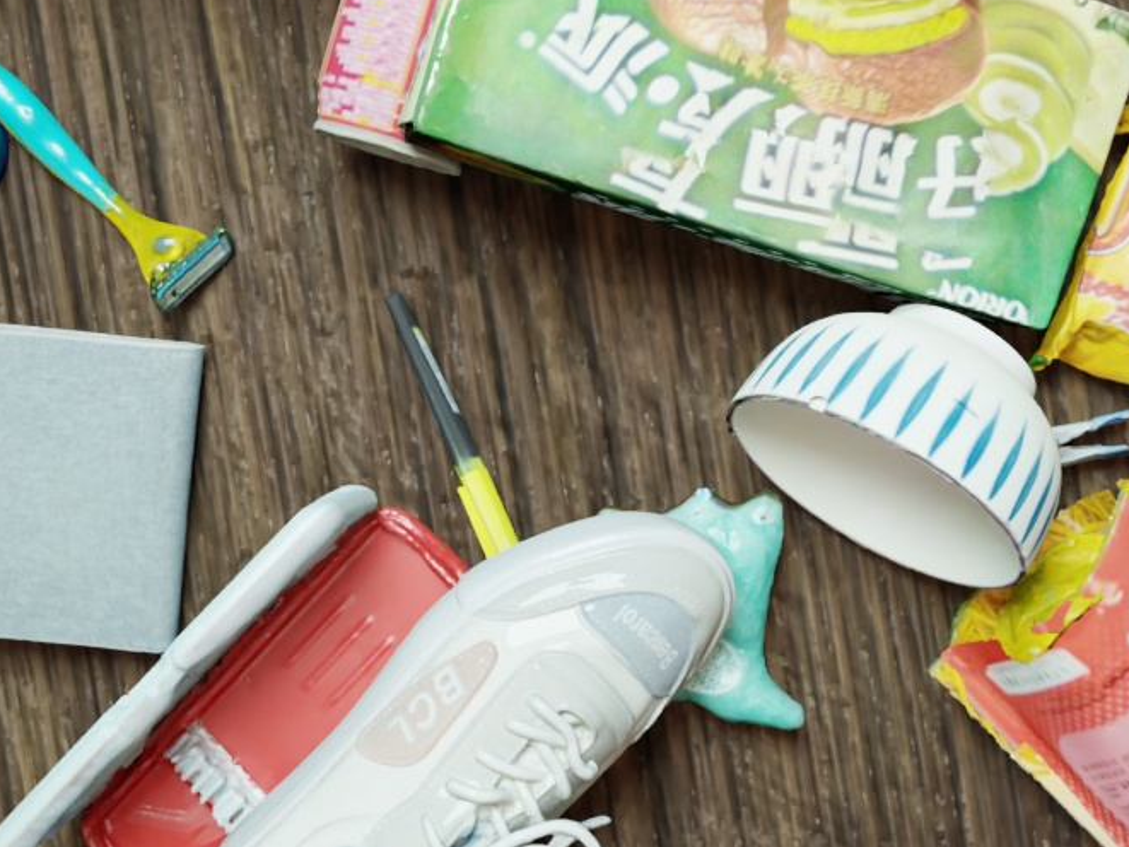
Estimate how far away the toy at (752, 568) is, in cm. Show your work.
Edge pixels: (711, 490), (723, 719)
Physical span ≈ 9.0 cm
Apparent span = √((723 - 711)² + (719 - 490)²) = 229 px
Focal length ≈ 1570 px
Depth = focal length · physical span / apparent span = 1570 · 9.0 / 229 = 61.7 cm
